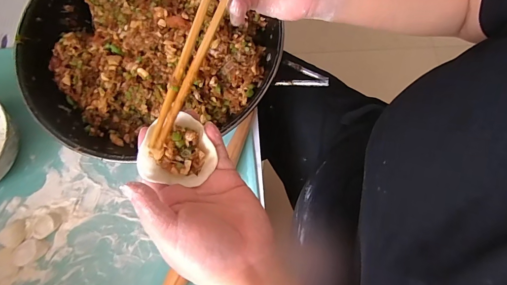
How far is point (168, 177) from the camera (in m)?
0.242
